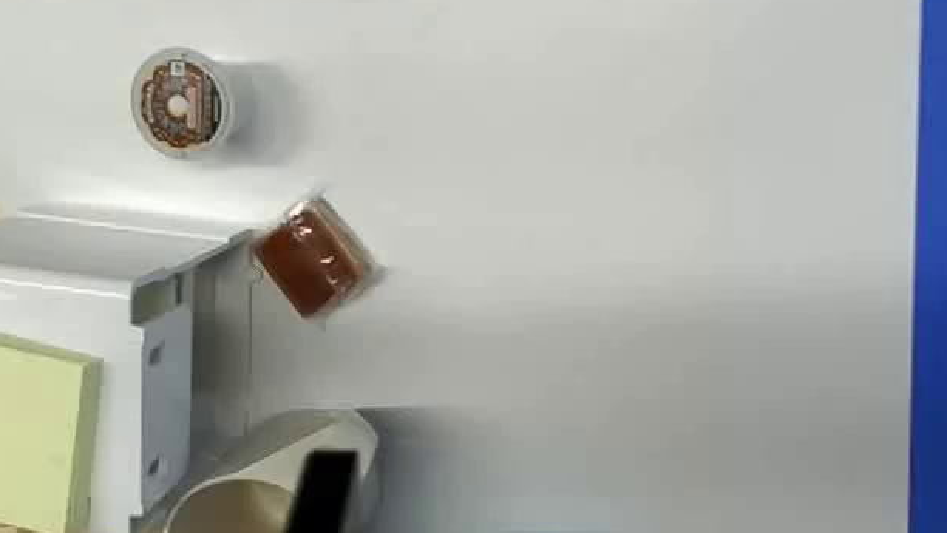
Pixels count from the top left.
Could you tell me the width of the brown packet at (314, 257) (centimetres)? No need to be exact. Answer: 5
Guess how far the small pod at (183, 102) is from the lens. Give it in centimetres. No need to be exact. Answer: 52
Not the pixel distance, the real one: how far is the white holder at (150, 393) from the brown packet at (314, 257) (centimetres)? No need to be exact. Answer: 13
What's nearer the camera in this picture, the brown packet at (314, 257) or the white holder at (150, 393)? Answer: white holder
